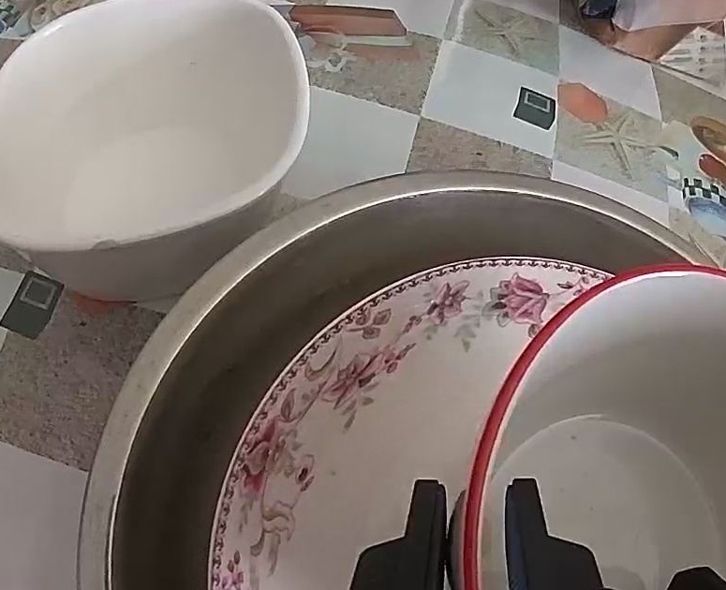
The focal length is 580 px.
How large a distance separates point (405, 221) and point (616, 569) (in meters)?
0.110

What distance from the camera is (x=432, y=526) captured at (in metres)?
0.094

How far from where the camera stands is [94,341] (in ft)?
0.607

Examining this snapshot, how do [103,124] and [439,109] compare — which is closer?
[103,124]

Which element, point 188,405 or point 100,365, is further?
point 100,365

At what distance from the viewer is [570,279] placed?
0.524 ft

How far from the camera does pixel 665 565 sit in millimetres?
126

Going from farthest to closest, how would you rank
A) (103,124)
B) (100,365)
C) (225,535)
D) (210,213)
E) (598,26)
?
(598,26) → (103,124) → (100,365) → (210,213) → (225,535)

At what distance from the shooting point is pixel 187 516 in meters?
0.114

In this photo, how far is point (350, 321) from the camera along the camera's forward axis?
0.139m

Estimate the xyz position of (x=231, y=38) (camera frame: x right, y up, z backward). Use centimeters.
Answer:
(-5.1, 9.2, -19.1)

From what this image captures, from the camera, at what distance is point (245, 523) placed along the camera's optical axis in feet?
0.390

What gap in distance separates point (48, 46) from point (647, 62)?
0.327 metres

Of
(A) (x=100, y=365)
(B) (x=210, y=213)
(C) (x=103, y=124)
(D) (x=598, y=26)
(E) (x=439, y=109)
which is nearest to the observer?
(B) (x=210, y=213)

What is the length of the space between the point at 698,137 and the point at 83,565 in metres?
0.344

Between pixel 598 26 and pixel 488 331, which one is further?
pixel 598 26

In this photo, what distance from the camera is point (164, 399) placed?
123 mm

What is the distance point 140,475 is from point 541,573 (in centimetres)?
8.5

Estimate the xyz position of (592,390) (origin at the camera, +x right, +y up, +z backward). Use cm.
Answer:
(5.4, -2.2, -12.8)

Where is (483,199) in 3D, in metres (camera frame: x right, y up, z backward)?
(0.035, 0.028, -0.163)

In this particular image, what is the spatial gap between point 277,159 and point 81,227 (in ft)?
0.323

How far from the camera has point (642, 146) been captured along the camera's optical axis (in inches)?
10.55

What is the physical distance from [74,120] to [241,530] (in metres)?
0.170
